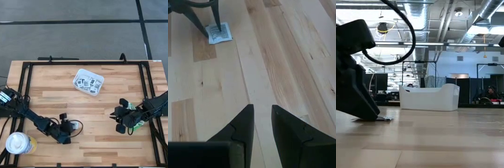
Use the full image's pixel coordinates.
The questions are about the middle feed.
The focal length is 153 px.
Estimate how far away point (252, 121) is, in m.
0.083
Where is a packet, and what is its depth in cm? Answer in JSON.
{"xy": [222, 35], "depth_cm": 32.3}
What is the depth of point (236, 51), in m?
0.307
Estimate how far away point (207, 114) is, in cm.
25.1
